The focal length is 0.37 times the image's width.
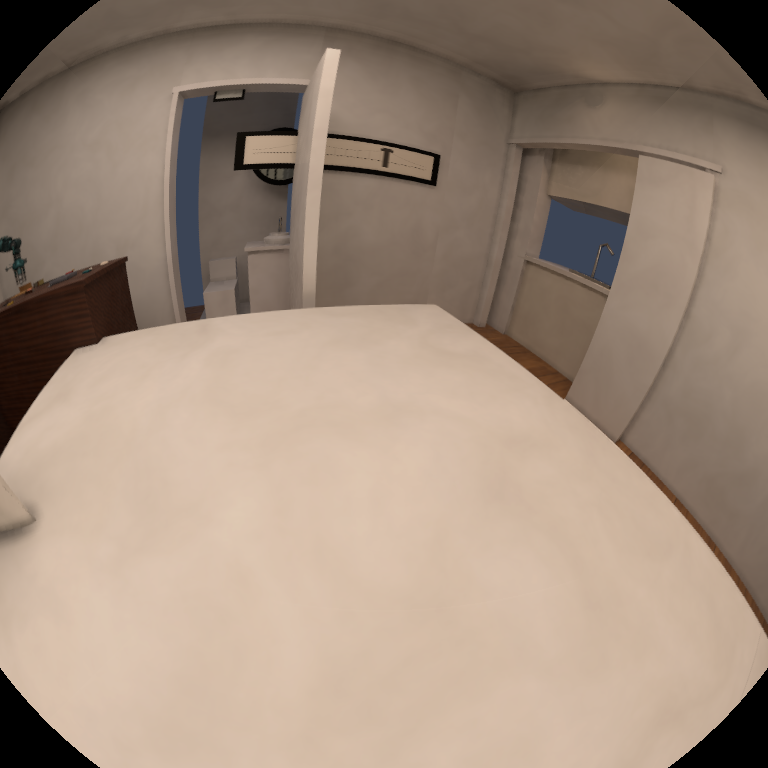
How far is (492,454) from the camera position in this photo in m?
0.658

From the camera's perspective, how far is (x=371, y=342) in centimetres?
108.4

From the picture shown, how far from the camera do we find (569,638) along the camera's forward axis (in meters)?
0.279

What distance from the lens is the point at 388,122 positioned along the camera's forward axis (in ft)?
5.210

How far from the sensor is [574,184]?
177.9 cm

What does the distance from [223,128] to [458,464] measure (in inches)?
132.27

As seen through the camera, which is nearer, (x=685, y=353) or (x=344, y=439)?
(x=344, y=439)

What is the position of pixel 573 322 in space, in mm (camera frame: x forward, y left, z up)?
(2144, -1689, 548)

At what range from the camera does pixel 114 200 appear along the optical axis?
1101 millimetres

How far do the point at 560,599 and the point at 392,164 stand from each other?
8.412 ft

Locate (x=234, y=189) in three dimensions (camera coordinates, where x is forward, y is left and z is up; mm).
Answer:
(2141, 1491, 1940)

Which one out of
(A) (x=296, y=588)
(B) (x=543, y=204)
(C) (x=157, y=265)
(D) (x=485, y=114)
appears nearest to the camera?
(A) (x=296, y=588)

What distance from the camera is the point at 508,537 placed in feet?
1.536

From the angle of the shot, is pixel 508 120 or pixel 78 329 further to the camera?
pixel 508 120

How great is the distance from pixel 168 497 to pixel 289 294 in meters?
1.986

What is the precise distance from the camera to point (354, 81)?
1.287 meters

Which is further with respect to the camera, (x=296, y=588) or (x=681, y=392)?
(x=681, y=392)

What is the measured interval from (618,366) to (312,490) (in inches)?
80.43

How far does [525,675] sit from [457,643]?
0.446 ft

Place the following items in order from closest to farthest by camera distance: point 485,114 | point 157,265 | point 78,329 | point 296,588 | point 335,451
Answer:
point 296,588, point 335,451, point 78,329, point 157,265, point 485,114

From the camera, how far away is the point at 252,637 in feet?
0.894

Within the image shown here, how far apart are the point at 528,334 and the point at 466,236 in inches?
45.77

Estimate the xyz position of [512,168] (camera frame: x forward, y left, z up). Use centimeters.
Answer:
(203.3, -123.8, 207.6)
